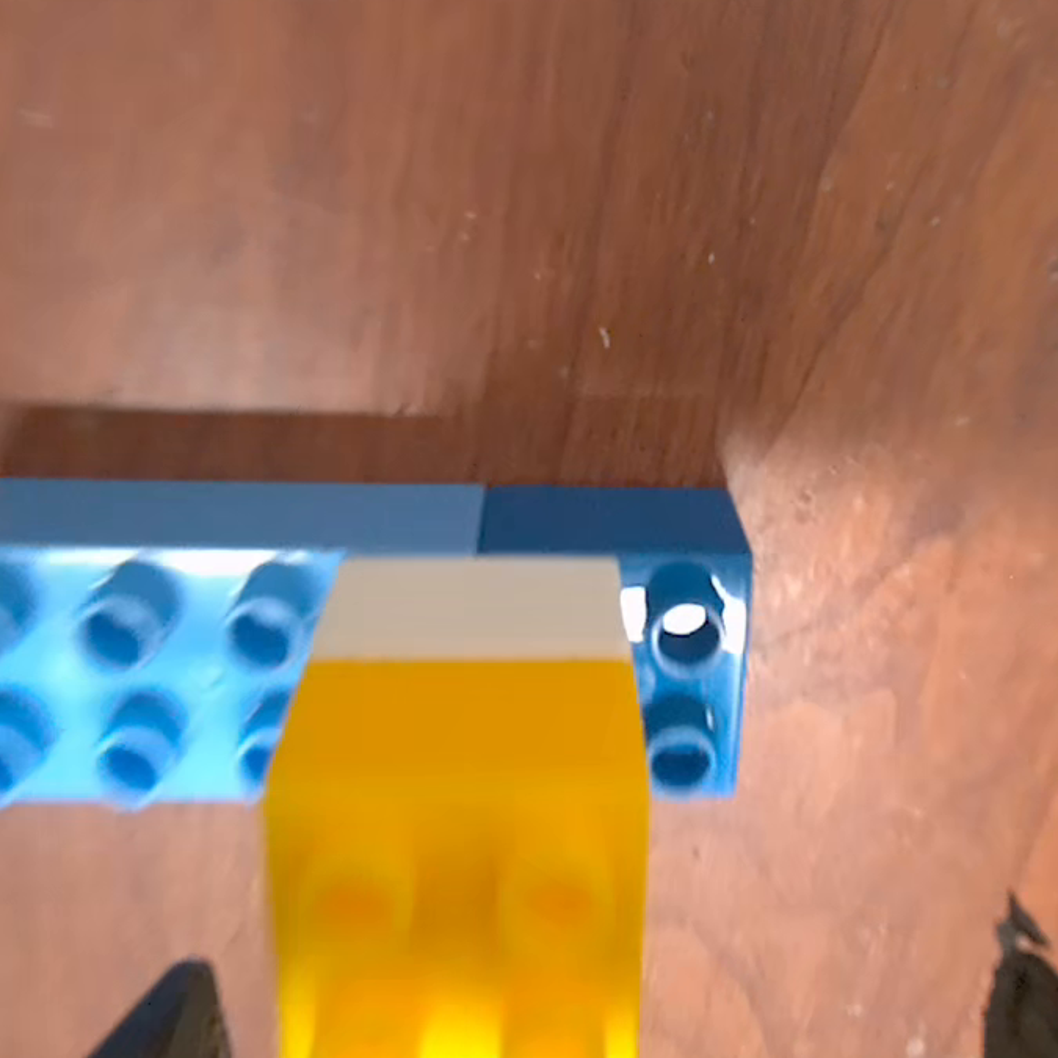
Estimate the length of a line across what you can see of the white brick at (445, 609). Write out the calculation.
Physical size ≈ 3.1 cm
Opposite edges: (322, 609), (619, 609)
Size in the image = 619 - 322 = 297 px
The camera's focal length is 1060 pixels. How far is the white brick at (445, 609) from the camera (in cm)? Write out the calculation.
Depth = focal length × physical size / size in the image = 1060 × 3.1 / 297 = 11.1 cm
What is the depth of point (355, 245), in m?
0.125
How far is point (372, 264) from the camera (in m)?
0.126
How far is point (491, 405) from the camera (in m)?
0.133
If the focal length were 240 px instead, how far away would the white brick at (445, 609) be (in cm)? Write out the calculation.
Depth = focal length × physical size / size in the image = 240 × 3.1 / 297 = 2.5 cm
